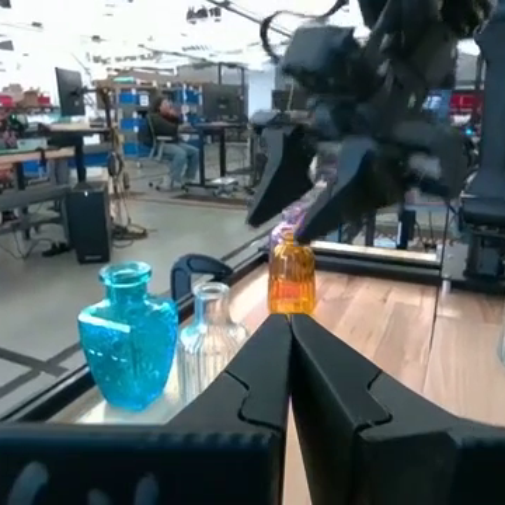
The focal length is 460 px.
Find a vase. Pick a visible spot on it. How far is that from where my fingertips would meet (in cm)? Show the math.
Where the fingertips would meet: at (293, 335), depth ~ 11.0 cm
Vase: at (128, 324), depth ~ 38.6 cm
Ahead = object depth - fingertip depth = 38.6 - 11.0 = 27.6 cm
Right of the fingertips ~ -11.5 cm
Down from the fingertips ~ 3.9 cm
Total distance = sqrt(ahead**2 + right**2 + down**2) = sqrt(27.6**2 + (-11.5)**2 + 3.9**2) = 30.2 cm
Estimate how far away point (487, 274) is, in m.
0.688
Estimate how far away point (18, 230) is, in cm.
423.0
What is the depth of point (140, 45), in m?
5.231
